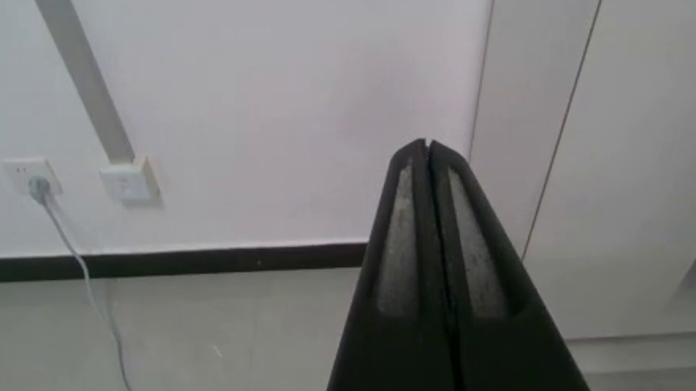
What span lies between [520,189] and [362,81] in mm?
317

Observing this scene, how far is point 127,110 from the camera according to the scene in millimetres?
857

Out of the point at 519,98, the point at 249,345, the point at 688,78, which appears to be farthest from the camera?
the point at 249,345

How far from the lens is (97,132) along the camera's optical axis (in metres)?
0.86

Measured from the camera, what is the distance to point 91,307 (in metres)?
1.09

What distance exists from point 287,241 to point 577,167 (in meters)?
0.66

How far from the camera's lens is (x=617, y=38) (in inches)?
18.18

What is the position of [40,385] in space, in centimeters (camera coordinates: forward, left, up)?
(99.4, 56.9, -35.3)

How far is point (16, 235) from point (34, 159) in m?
0.21

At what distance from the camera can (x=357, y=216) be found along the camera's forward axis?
1.05 m

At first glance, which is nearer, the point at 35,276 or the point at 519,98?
the point at 519,98

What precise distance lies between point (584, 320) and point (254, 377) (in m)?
0.61

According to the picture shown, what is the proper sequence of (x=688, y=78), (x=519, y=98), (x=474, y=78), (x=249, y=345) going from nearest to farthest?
1. (x=688, y=78)
2. (x=519, y=98)
3. (x=474, y=78)
4. (x=249, y=345)

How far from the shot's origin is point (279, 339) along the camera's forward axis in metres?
1.05

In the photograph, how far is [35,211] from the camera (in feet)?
3.28

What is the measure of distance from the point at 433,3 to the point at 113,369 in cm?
88.3

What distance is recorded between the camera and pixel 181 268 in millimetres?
1110

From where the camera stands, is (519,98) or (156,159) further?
(156,159)

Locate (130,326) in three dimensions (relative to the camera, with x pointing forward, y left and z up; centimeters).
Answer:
(106.6, 43.5, -26.4)

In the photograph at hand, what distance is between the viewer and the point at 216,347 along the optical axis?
1036 millimetres

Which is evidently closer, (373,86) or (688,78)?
(688,78)

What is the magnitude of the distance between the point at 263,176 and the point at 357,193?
0.596 ft

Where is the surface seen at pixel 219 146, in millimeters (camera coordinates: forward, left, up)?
(913, 224, 86)
